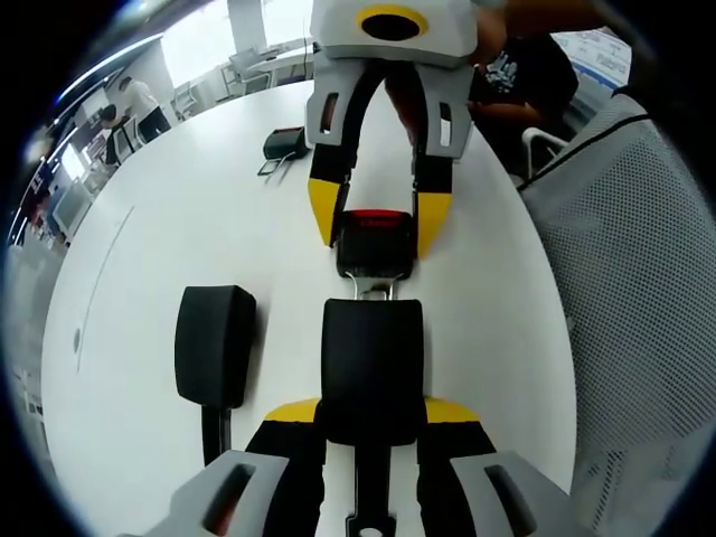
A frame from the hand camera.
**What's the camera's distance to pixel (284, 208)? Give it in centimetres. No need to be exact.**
18 cm

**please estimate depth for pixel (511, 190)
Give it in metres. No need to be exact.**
0.20 m

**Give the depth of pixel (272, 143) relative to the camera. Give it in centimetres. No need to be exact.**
21 cm

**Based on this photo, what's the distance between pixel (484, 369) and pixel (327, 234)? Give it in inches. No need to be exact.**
5 in

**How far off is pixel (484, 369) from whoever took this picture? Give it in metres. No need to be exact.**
0.13 m

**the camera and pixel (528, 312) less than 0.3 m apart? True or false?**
true

